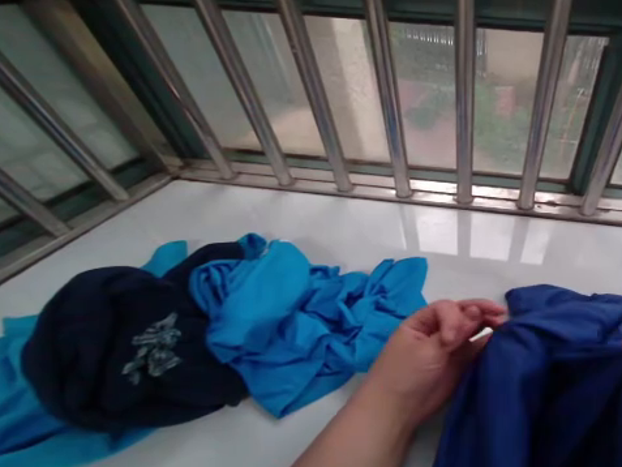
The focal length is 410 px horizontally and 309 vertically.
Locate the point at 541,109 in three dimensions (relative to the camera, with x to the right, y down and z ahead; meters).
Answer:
(0.261, -0.200, 0.426)

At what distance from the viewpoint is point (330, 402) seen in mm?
437

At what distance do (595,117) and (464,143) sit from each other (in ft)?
0.655

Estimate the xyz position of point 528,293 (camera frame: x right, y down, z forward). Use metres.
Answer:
(0.239, 0.100, 0.437)

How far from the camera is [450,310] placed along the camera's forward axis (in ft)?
1.139

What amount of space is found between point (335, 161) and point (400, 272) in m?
0.263

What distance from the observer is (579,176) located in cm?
55.3

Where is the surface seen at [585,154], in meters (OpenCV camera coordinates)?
(0.395, -0.158, 0.519)

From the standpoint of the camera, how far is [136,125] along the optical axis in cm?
77.8

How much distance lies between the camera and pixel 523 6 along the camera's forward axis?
38.0 centimetres

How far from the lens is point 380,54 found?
470 millimetres

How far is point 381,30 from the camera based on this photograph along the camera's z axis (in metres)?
0.448

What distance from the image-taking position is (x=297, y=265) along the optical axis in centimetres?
50.9

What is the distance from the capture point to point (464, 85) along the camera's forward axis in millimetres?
447
